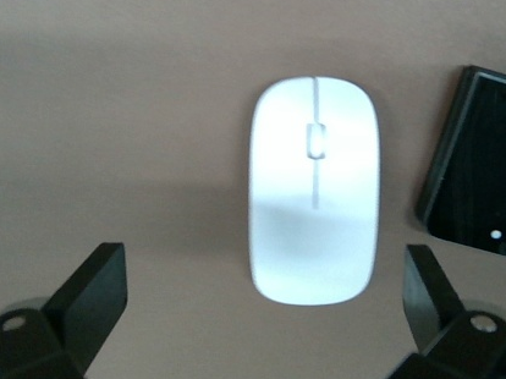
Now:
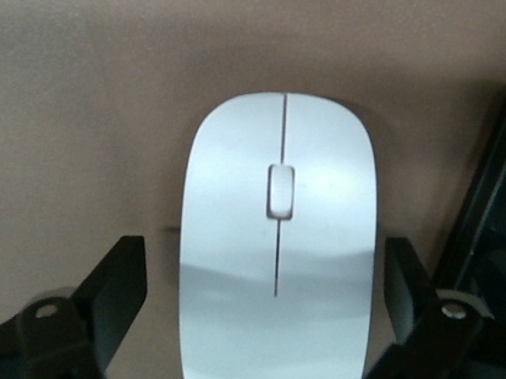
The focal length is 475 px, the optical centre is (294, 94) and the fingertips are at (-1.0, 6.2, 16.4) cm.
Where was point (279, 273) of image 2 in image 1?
[317, 194]
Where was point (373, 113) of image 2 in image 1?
[373, 89]
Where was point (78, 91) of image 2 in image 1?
[157, 82]
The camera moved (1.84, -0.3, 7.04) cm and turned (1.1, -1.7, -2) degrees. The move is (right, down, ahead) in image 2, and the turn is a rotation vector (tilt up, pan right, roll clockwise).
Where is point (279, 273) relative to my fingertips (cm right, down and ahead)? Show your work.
Same point in image 1: (317, 194)
Lens distortion: small
With the camera's turn undone = (317, 194) rotated by (-1.1, 1.7, 2) degrees = (328, 205)
Parallax in y = 205 − 273 = -68 px
Pixels from centre = 205 − 94 = 111 px
Depth = (focal length × move down − pixels from centre × move ahead) / parallax = (475 × (-0.3) − 111 × 7.04) / (-68) = (-142.5 − 781.44) / (-68) = -923.94 / (-68) = 13.6 cm
Right of the camera = (x − centre x) × depth / focal length = (279 − 294) × 13.6 / 475 = -0.4 cm
Down from the camera = (y − centre y) × depth / focal length = (273 − 94) × 13.6 / 475 = 5.1 cm
Offset = (right, down, depth) − fingertips = (-0.4, 5.1, 13.6) − (-1.0, 6.2, 16.4) = (0.6, -1.1, -2.8) cm
Between the fingers? maybe
